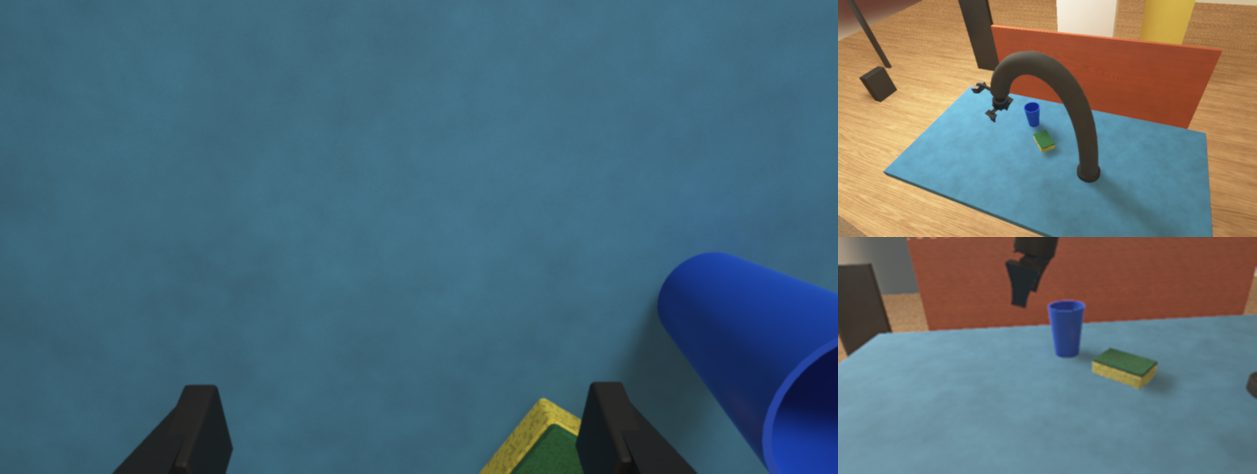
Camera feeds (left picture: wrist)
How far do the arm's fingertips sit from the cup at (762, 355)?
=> My estimate: 5.7 inches.
